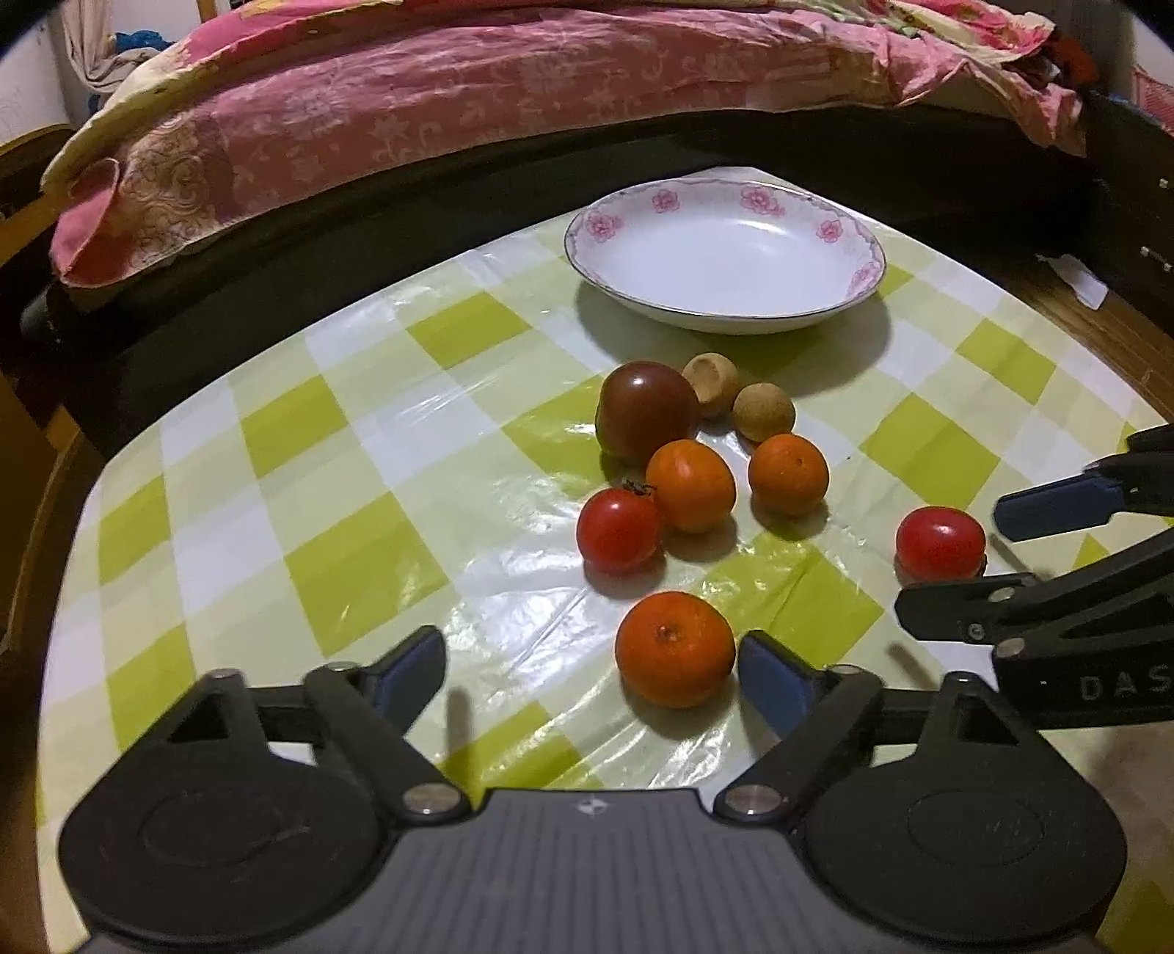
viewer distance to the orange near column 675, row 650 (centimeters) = 14.4
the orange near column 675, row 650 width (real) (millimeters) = 35
